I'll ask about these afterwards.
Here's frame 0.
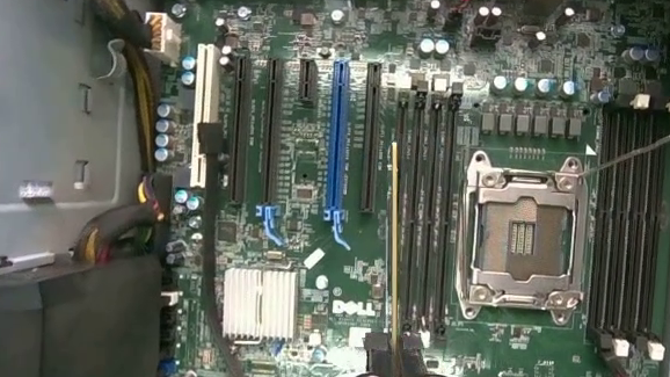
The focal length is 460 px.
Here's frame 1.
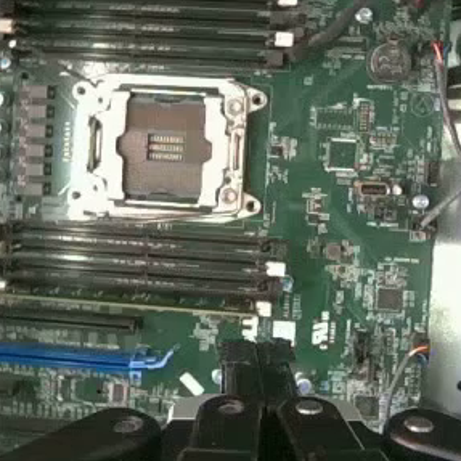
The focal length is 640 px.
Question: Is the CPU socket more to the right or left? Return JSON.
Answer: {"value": "left"}

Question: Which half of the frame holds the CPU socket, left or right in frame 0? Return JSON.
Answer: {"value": "right"}

